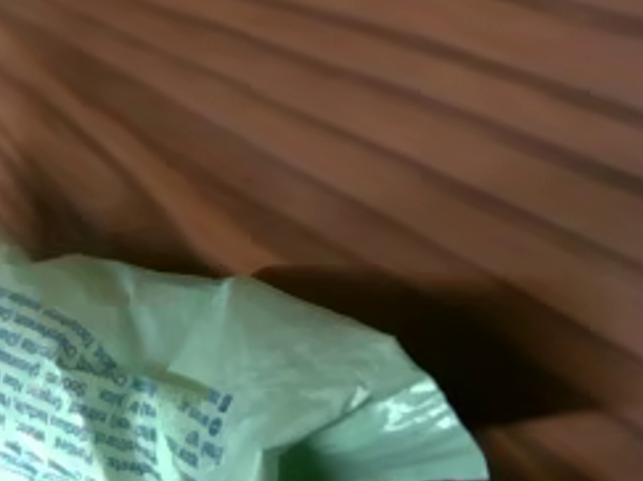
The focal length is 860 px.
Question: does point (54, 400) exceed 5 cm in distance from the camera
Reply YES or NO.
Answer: YES

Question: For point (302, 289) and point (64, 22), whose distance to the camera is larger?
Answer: point (64, 22)

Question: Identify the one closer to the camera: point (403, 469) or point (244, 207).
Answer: point (403, 469)

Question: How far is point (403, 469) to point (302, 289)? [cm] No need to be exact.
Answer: 3

